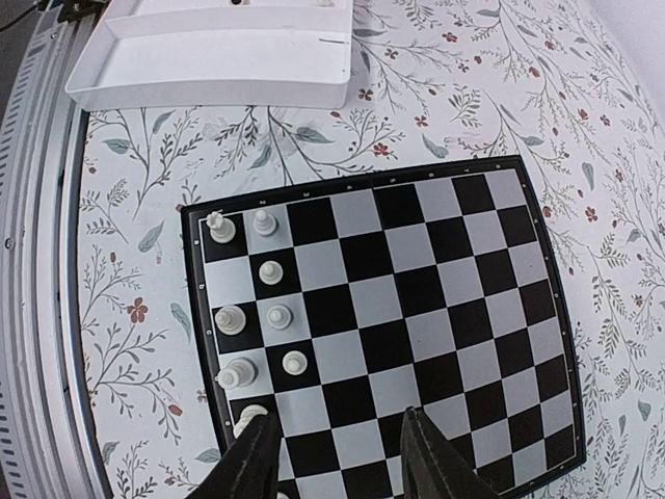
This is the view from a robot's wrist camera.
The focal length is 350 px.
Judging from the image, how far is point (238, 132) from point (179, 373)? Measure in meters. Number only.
0.195
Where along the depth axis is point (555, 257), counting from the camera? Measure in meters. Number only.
0.254
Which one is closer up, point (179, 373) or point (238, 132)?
point (179, 373)
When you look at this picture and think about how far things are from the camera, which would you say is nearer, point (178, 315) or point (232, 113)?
point (178, 315)
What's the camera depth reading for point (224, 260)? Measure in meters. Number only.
0.235
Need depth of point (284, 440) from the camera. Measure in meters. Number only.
0.209
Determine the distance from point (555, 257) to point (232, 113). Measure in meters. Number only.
0.298
